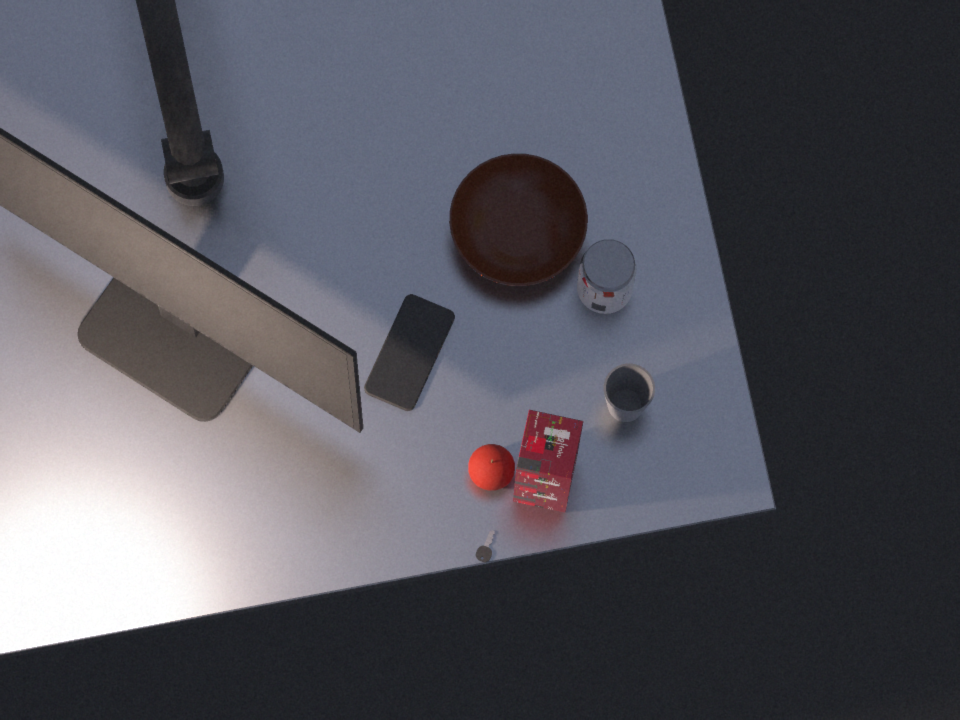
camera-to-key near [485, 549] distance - 408cm
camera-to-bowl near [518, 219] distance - 420cm
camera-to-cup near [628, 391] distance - 414cm
